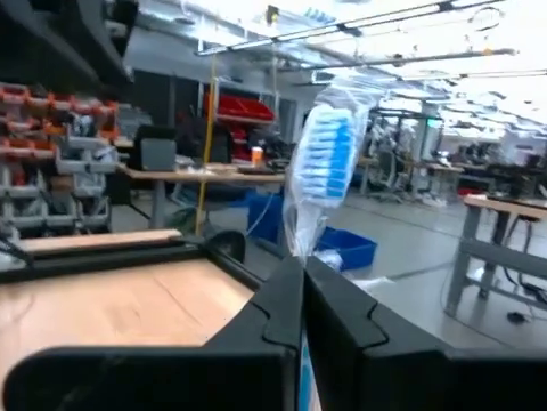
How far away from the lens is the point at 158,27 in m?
4.666

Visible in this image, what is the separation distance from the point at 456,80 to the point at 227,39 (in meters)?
3.472

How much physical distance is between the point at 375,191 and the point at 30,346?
6.254 m

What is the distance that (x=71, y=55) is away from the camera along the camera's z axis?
21.1 centimetres

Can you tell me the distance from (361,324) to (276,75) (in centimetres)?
576.3

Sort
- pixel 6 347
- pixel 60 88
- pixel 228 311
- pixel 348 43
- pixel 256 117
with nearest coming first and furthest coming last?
pixel 60 88 → pixel 6 347 → pixel 228 311 → pixel 256 117 → pixel 348 43

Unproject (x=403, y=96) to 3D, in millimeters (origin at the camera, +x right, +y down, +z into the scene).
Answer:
(2064, -1723, 5887)

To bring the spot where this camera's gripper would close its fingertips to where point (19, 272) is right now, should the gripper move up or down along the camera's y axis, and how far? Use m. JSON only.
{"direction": "down", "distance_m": 0.071}

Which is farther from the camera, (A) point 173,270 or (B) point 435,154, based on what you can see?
(B) point 435,154

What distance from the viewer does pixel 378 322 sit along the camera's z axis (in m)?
0.066

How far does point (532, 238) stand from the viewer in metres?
2.852

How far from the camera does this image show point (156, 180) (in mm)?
2355

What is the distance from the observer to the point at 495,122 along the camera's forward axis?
17.909 ft

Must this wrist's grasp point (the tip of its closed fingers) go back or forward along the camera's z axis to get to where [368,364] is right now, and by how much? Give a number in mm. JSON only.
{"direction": "back", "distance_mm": 54}

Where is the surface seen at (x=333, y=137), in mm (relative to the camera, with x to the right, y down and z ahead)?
(18, -20, 112)

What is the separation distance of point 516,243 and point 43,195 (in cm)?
321.0

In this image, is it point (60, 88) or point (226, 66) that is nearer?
point (60, 88)

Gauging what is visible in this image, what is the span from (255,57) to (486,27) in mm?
3000

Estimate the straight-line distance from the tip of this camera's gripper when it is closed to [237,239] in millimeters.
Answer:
605

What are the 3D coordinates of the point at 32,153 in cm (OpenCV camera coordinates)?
(-119.5, -25.7, 178.4)

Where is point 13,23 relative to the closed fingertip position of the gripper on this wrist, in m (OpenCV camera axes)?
(-0.155, -0.122, 0.094)

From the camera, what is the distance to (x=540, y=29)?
4342 mm

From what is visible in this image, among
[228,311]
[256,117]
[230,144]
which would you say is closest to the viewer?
[228,311]

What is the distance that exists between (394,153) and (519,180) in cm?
373.4

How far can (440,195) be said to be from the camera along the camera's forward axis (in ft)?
19.297

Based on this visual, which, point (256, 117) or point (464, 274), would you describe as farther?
point (256, 117)

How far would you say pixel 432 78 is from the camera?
18.788 ft
